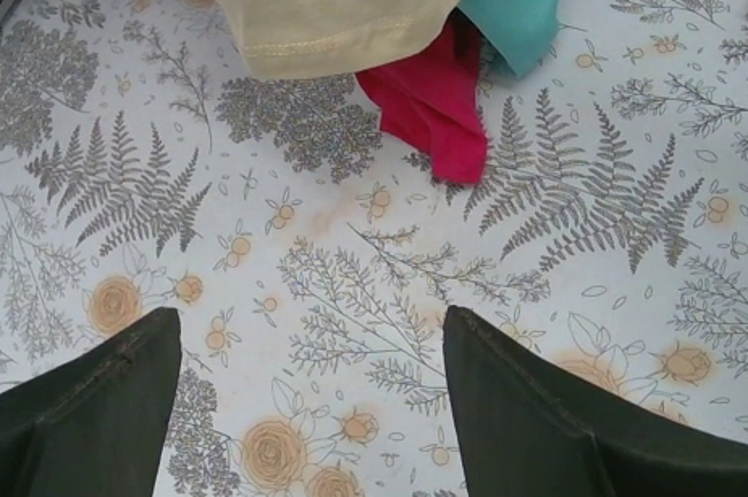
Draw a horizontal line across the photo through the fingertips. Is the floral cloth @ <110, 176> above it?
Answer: yes
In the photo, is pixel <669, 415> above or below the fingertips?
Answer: below
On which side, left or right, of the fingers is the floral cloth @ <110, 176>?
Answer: left
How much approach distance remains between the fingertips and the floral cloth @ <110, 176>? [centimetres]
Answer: 24 cm
